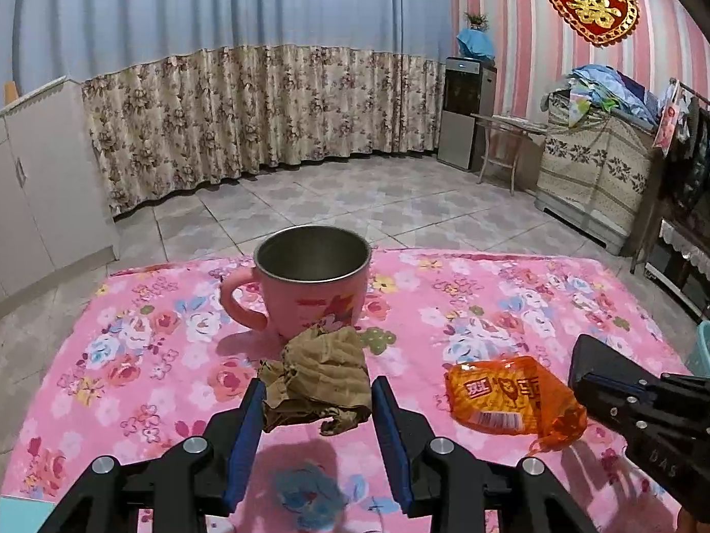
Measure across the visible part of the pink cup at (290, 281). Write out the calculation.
True size ≈ 9.3 cm
Edge pixels: (230, 274), (366, 291)
Apparent size = √((366 - 230)² + (291 - 274)²) = 137 px
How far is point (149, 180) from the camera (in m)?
1.687
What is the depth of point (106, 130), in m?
1.312
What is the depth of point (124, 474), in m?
0.061
